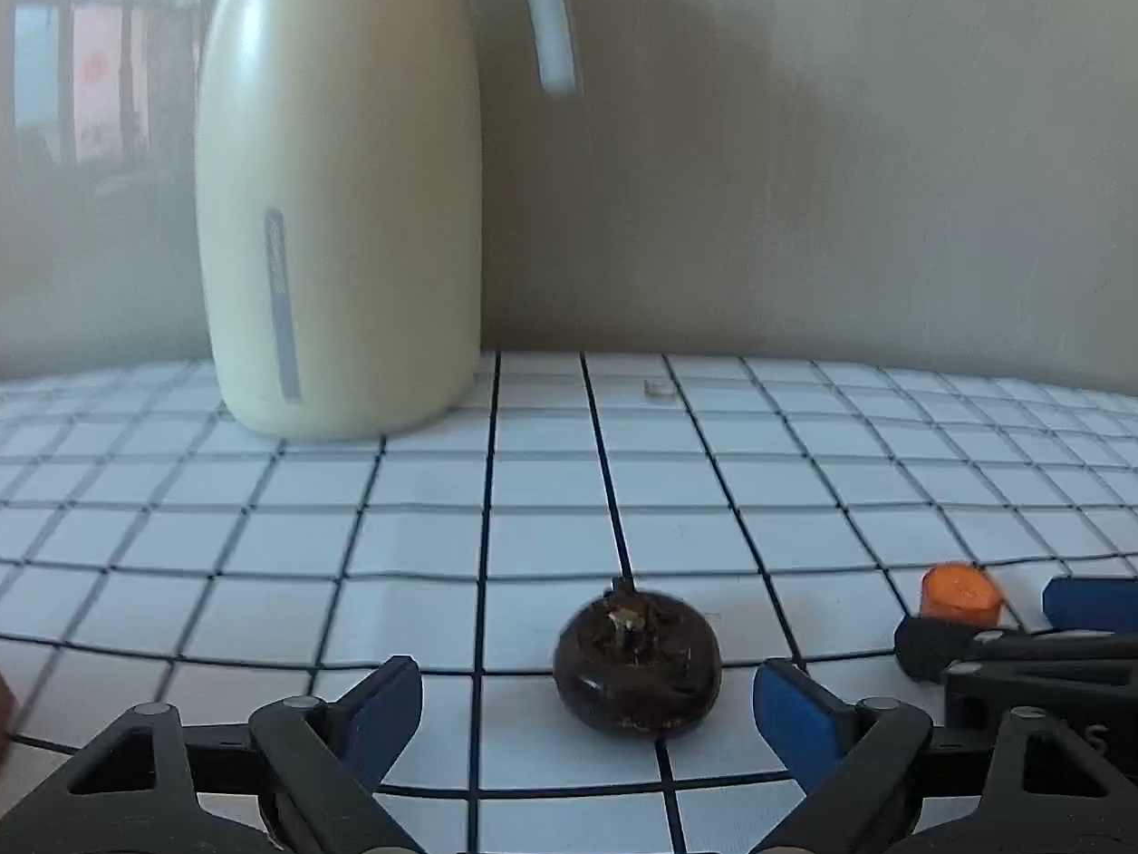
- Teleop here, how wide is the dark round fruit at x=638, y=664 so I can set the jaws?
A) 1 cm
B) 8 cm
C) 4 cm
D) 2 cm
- C
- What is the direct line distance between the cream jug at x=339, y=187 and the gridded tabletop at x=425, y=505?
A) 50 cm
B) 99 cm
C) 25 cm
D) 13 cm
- D
